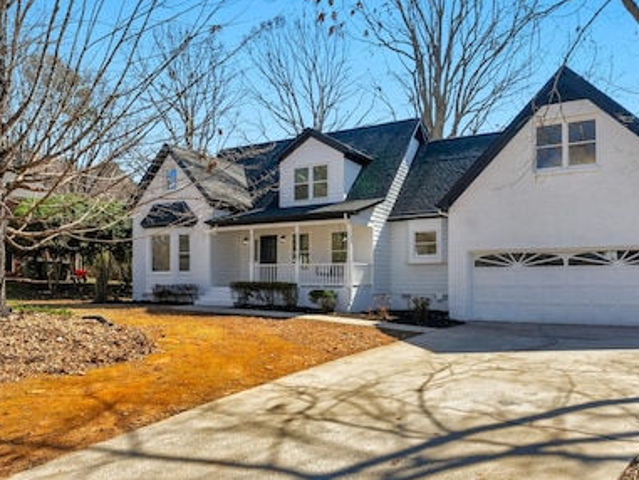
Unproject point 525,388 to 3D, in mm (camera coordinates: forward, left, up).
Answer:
(6433, -2426, -1750)

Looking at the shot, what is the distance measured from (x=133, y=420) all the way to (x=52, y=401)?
3.85ft

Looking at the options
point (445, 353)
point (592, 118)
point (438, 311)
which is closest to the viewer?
point (445, 353)

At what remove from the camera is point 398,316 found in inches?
598

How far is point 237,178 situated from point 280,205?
124 inches

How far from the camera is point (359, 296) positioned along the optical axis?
16.4 metres

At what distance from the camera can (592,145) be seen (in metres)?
13.2

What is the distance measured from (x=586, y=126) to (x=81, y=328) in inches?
475

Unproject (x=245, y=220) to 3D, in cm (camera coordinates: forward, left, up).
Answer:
(1787, 241, 62)

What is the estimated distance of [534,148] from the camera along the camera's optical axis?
13.8 metres

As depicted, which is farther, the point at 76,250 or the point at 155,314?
the point at 76,250

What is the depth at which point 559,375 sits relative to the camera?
7.20 m

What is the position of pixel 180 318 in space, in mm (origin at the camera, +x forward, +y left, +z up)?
(13748, 3519, -1975)

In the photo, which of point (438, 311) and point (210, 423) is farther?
point (438, 311)

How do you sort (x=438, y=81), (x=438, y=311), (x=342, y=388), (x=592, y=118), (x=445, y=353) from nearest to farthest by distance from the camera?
(x=342, y=388)
(x=445, y=353)
(x=592, y=118)
(x=438, y=311)
(x=438, y=81)

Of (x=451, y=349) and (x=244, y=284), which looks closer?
(x=451, y=349)

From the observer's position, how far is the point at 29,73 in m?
7.50

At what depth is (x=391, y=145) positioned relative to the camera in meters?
19.4

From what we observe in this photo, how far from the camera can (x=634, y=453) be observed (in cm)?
415

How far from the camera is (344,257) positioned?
1783 centimetres

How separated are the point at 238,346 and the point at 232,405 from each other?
370 cm

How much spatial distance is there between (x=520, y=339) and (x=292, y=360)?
4832 mm

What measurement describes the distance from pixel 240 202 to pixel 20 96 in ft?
38.7
